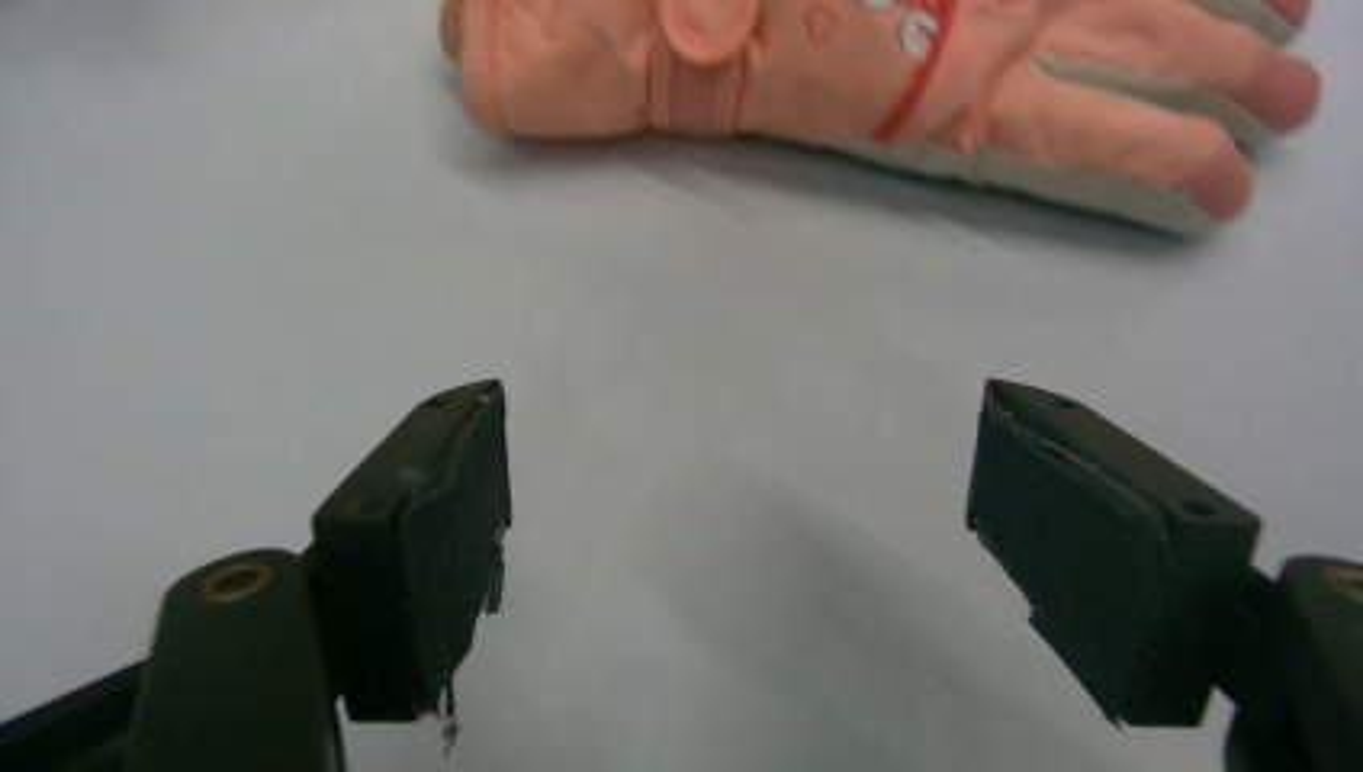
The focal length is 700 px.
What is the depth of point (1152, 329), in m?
0.157
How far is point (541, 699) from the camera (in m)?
0.122
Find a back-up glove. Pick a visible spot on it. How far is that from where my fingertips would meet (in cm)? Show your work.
Where the fingertips would meet: pixel (735, 426), depth ≈ 11.2 cm
Back-up glove: pixel (1081, 104), depth ≈ 15.5 cm
Ahead = object depth − fingertip depth = 15.5 − 11.2 = 4.3 cm
Right of the fingertips ≈ 8.1 cm
Down from the fingertips ≈ -6.9 cm
Distance = √(ahead² + right² + down²) = √(4.3² + 8.1² + (-6.9)²) = 11.5 cm
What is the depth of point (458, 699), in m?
0.122
